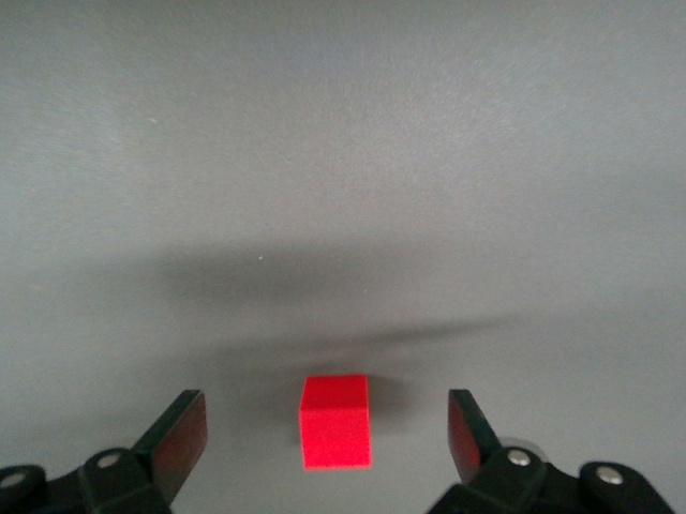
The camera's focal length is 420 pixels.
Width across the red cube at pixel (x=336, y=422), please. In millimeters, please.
35mm

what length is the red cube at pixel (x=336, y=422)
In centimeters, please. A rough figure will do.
5cm

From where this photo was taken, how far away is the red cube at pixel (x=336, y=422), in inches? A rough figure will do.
8in

